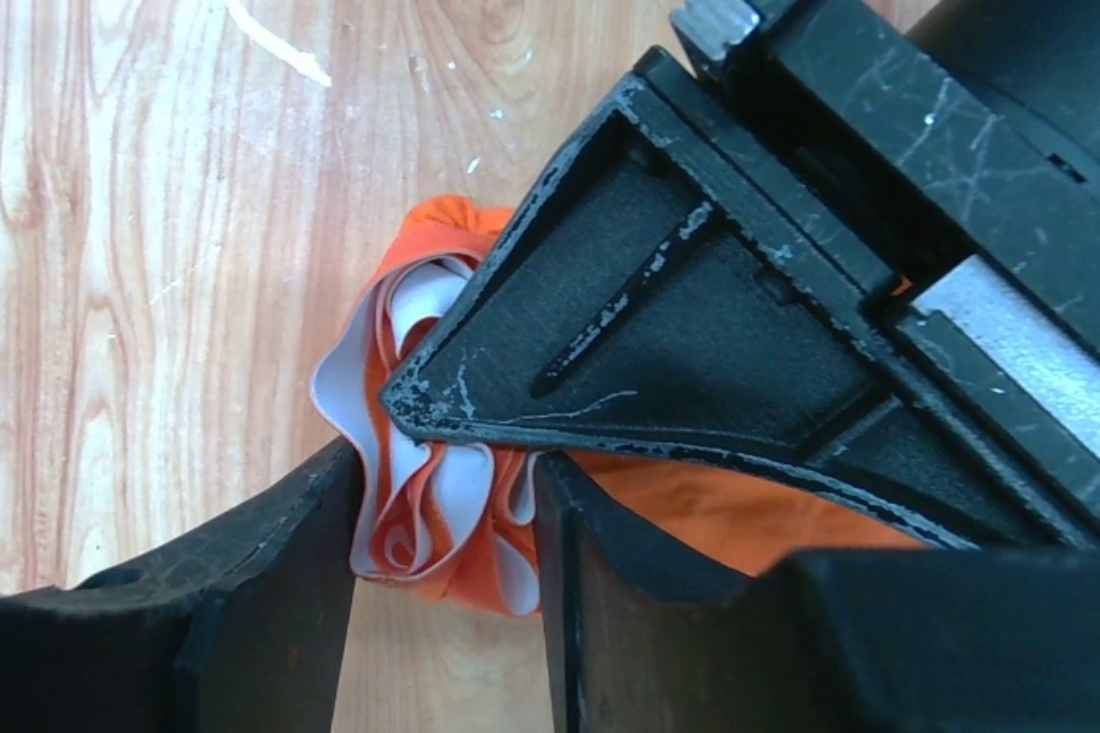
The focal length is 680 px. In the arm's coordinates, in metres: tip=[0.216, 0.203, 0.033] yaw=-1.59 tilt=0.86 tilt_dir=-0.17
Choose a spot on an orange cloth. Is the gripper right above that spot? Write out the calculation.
Orange cloth: at (734, 514)
Where the gripper would land: (446, 457)
Error right in the image ~ 0.062 m
Error up in the image ~ -0.013 m
Image right, in the arm's axes = (cos(yaw), sin(yaw)) = (cos(-1.59), sin(-1.59)) = (-0.019, -1.000)
Image up, in the arm's axes = (-sin(yaw), cos(yaw)) = (1.000, -0.019)
Move = error right * image right + error up * image up = 0.062 * (-0.019, -1.000) + (-0.013) * (1.000, -0.019) = (-0.014, -0.062) m
Goal = tip + move = (0.216, 0.203) + (-0.014, -0.062) = (0.202, 0.141) m
Length of the move = sqrt((-0.014)**2 + (-0.062)**2) = 0.064 m
Lined up (within 0.02 m)? 0.064 >= 0.02, so no
